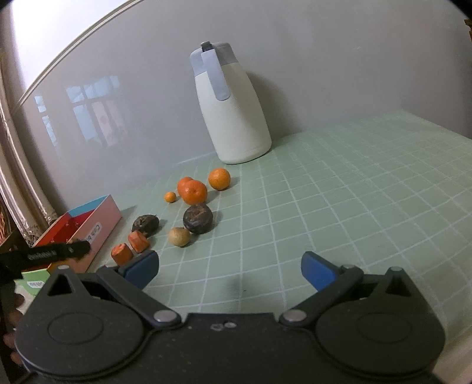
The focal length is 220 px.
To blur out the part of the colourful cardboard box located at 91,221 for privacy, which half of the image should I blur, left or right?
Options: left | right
left
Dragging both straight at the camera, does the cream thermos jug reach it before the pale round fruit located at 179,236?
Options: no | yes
no
